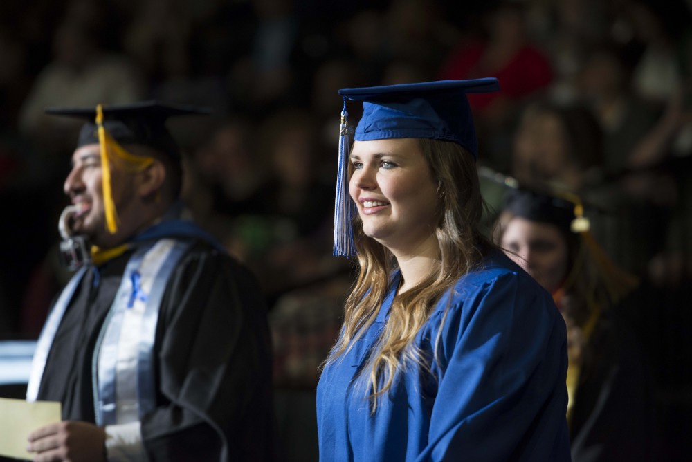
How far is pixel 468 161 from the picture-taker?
4.18 metres

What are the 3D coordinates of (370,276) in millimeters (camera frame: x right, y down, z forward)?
(63, 117, 4621)

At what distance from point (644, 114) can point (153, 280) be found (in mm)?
4990

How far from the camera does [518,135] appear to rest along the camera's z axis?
33.4ft

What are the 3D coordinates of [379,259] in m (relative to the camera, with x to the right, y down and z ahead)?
(0.09, 0.07, 4.65)

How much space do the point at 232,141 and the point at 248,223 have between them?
99 centimetres

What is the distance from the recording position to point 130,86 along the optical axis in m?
13.5

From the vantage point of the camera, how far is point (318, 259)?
1152cm

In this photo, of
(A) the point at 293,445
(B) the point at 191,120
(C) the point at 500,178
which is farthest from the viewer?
(B) the point at 191,120

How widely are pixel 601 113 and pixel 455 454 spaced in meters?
7.46

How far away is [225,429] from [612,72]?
224 inches

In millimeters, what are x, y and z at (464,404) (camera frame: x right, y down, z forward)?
(237, 346, 3613)

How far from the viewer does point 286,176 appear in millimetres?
12344

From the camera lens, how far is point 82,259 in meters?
6.35

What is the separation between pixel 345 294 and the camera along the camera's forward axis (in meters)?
5.24

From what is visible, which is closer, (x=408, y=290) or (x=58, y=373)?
(x=408, y=290)

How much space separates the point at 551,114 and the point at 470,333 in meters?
6.22

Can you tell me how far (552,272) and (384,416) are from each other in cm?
302

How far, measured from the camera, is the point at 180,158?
6.73 metres

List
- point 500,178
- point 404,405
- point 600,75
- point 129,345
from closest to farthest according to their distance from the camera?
point 404,405 → point 129,345 → point 500,178 → point 600,75

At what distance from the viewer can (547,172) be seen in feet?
32.0

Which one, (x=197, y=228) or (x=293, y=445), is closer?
(x=197, y=228)

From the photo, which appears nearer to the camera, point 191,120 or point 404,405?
point 404,405
